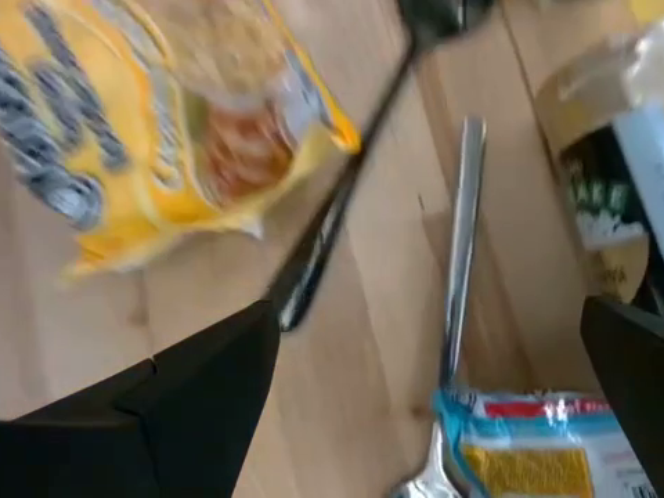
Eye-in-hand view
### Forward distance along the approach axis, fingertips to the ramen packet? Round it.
6cm

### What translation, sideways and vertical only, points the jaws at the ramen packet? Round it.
Left 9cm / up 4cm

